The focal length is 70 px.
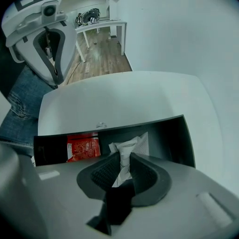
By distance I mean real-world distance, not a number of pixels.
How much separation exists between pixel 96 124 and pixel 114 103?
2.18 inches

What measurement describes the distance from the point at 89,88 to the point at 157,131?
18.2 centimetres

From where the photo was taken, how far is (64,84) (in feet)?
3.880

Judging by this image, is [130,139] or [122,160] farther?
[130,139]

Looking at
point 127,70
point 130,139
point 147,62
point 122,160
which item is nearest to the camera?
point 122,160

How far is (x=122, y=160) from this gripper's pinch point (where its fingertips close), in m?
0.015

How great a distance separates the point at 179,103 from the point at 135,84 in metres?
0.127

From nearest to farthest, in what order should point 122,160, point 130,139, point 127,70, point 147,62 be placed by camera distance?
point 122,160
point 130,139
point 147,62
point 127,70

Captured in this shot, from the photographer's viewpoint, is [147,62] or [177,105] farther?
[147,62]

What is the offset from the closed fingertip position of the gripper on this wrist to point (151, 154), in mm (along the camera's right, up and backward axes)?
(54, -15, -7)

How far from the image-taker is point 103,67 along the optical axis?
4.046ft

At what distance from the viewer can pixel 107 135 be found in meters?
0.123

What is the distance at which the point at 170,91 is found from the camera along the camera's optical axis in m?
0.153

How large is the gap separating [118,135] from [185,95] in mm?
218

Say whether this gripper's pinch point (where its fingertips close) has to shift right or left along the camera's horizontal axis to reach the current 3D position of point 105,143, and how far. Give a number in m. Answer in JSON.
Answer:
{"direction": "left", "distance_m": 0.030}

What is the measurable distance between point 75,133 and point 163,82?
0.227 m

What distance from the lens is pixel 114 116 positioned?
0.141m

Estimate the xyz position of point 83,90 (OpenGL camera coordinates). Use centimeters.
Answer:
(-9.0, 7.0, -16.0)

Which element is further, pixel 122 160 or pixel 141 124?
pixel 122 160

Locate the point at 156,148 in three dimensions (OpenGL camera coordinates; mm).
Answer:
(70, -56, -116)

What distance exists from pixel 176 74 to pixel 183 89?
0.072 meters

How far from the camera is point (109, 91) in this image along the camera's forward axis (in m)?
0.156

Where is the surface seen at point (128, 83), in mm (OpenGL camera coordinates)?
(20, 88, -160)

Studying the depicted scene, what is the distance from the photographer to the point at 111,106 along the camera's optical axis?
14.7 cm

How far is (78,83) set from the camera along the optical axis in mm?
168

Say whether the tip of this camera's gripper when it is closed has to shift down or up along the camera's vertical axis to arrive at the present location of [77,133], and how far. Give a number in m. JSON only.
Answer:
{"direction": "up", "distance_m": 0.034}

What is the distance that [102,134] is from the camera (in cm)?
10.3
